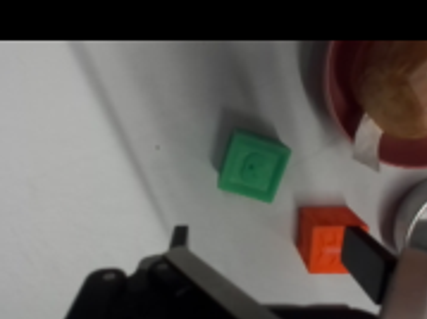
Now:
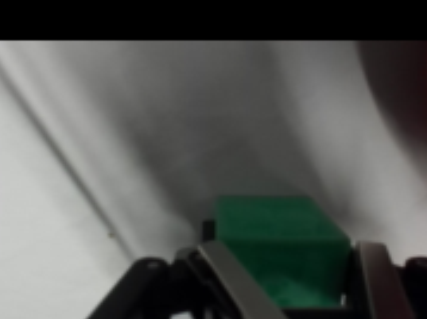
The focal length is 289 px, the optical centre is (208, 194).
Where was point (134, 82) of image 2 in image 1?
[185, 64]
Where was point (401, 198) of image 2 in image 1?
[312, 143]
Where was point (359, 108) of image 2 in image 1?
[294, 92]
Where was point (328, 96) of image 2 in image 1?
[279, 84]
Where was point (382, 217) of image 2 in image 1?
[302, 152]
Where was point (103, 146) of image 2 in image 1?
[163, 96]
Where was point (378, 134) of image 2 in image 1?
[302, 107]
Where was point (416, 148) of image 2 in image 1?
[320, 117]
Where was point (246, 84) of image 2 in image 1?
[241, 73]
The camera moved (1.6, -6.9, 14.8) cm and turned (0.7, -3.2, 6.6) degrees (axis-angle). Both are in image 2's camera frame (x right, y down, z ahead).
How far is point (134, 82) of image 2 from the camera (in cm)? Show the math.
Same point in image 1: (185, 64)
Lens distortion: small
With the camera's turn undone = (185, 64) rotated by (-0.7, 3.2, -6.6) degrees = (187, 71)
Disparity in x = 187 - 134 = 53 px
Pixels from centre = 187 - 208 = -21 px
Depth = (focal length * move right - pixels from centre * move ahead) / disparity = (289 * 1.6 - (-21) * 14.8) / 53 = (462.4 - (-310.8)) / 53 = 773.2 / 53 = 14.6 cm
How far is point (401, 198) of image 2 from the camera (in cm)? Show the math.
Same point in image 1: (312, 143)
Lens distortion: small
With the camera's turn undone = (312, 143) rotated by (-0.7, 3.2, -6.6) degrees = (324, 133)
Disparity in x = 324 - 401 = -77 px
Pixels from centre = 324 - 208 = 116 px
Depth = (focal length * move right - pixels from centre * move ahead) / disparity = (289 * 1.6 - 116 * 14.8) / (-77) = (462.4 - 1716.8) / (-77) = -1254.4 / (-77) = 16.3 cm
